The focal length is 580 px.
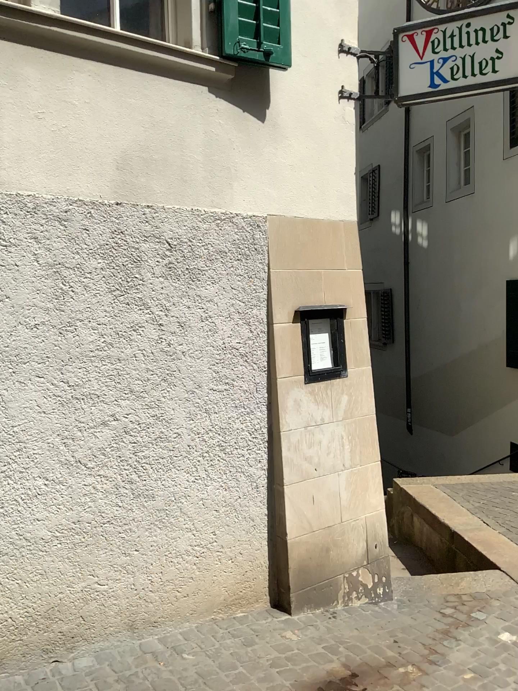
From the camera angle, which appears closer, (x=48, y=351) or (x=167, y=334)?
(x=48, y=351)

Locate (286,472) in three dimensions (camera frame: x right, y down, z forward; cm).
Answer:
(14, 72, 322)

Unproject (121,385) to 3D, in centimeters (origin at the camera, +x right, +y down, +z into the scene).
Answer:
(-65, 20, 270)

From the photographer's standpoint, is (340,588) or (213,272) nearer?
(213,272)

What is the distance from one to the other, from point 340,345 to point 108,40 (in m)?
2.02

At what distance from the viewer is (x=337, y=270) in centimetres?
347

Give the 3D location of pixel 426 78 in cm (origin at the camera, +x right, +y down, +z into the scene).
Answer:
(95, -152, 330)

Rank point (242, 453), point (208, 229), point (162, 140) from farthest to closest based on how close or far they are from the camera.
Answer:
point (242, 453), point (208, 229), point (162, 140)

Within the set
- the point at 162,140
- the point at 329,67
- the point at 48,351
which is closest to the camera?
the point at 48,351

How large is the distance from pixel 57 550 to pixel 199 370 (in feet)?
3.48

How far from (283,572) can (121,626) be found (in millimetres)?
925

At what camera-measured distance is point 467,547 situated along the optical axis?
15.3 feet

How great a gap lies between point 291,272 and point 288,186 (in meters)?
0.49

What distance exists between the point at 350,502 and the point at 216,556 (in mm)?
910

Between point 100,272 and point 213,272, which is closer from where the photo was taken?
point 100,272

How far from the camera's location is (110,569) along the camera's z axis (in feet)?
8.89

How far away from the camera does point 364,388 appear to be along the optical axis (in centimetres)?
355

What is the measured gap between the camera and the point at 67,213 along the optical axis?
2490mm

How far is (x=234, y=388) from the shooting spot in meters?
3.10

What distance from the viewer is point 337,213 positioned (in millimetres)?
3451

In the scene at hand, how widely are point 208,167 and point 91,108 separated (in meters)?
0.63

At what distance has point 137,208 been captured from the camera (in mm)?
2691

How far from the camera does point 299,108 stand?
327cm
